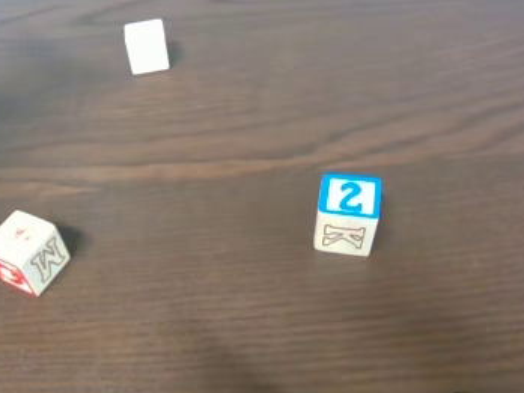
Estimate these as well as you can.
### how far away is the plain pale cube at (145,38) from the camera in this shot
38.6 centimetres

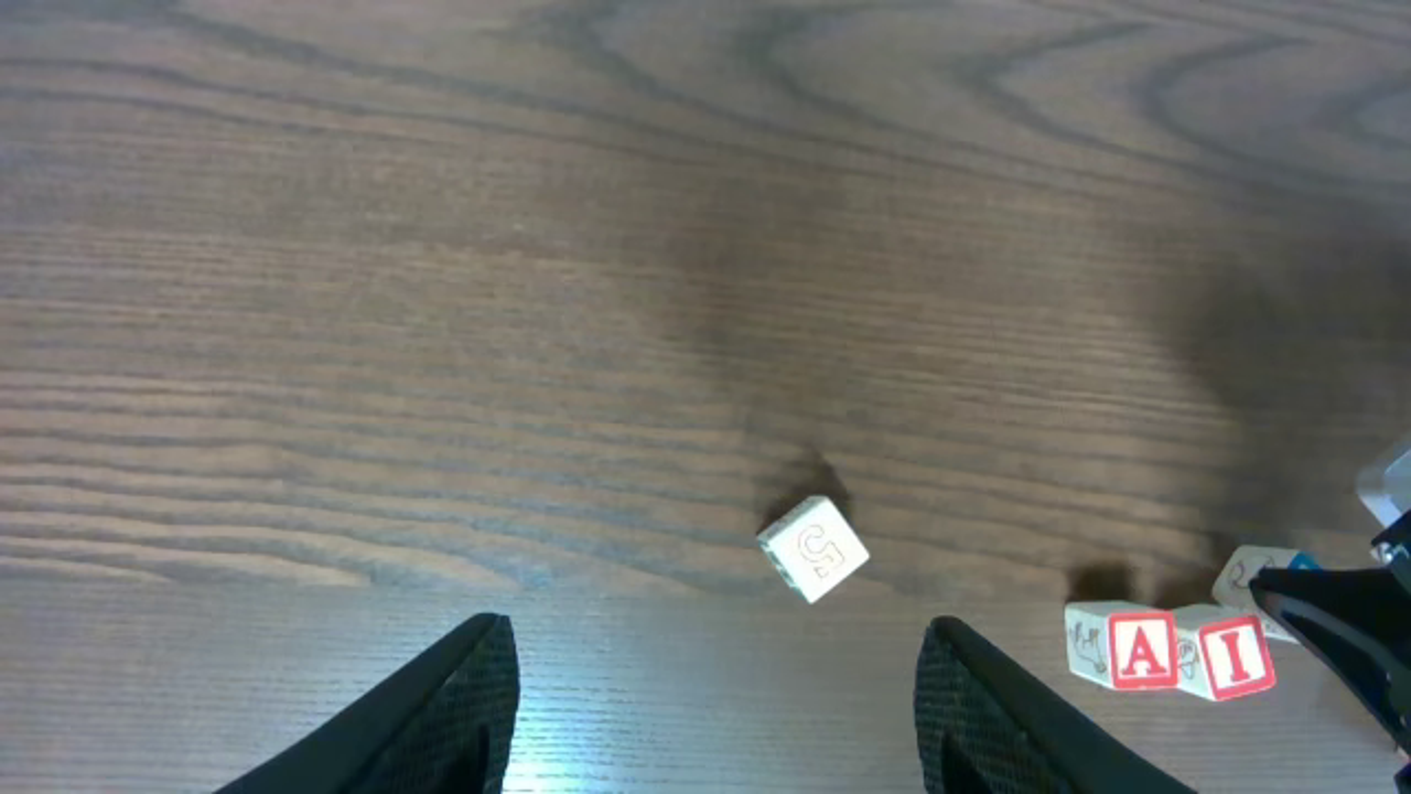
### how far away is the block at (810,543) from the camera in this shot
28.0 centimetres

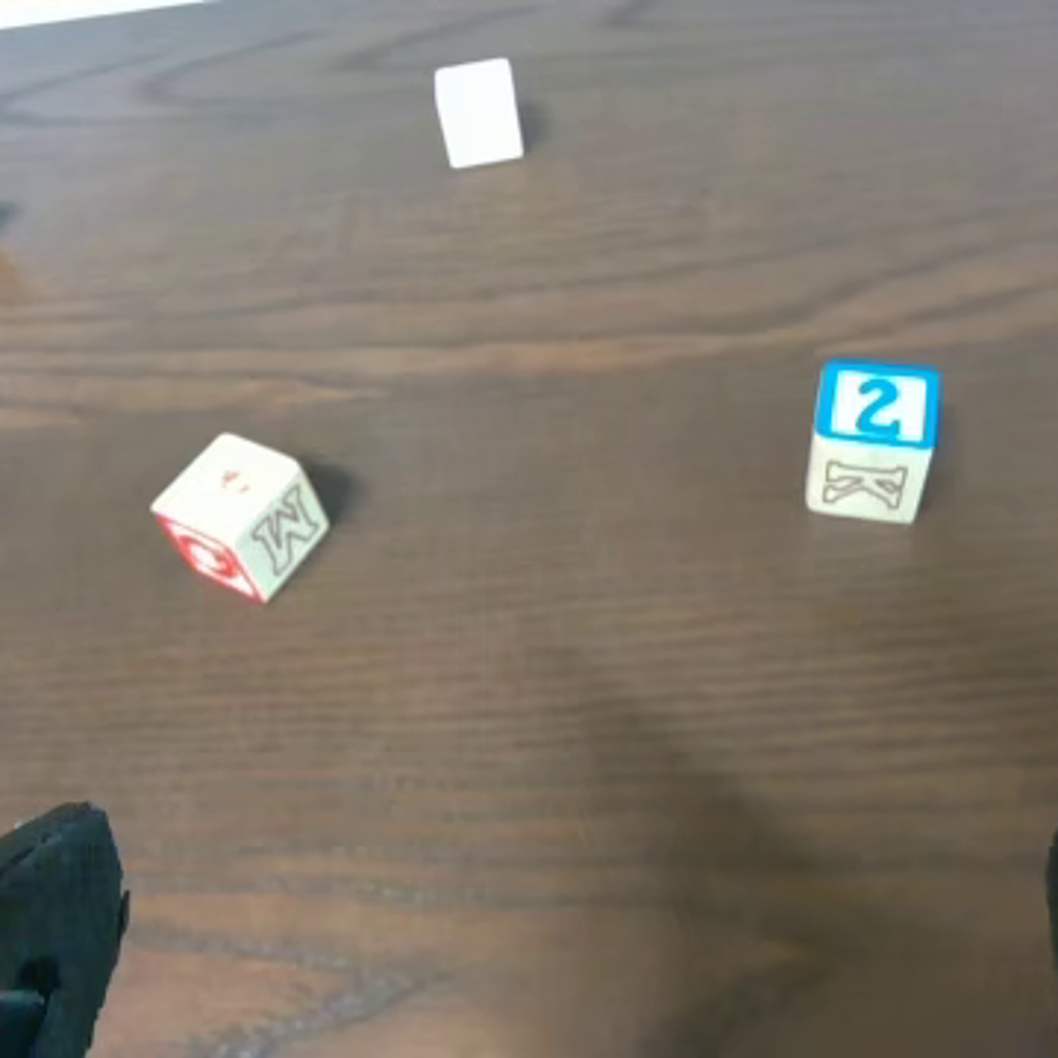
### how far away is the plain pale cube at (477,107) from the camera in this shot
38.6 centimetres

